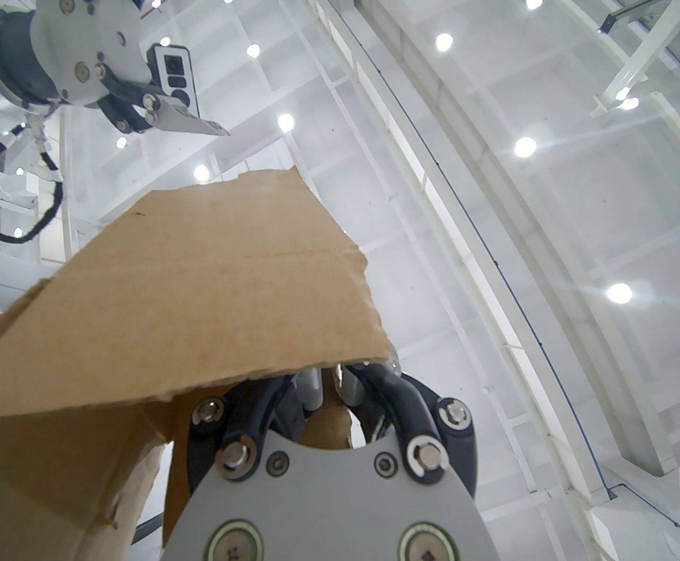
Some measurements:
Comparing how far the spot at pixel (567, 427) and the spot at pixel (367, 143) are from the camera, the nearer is the spot at pixel (567, 427).
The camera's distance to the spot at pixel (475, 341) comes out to 4.93 m.
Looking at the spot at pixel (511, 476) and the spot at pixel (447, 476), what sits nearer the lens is the spot at pixel (447, 476).
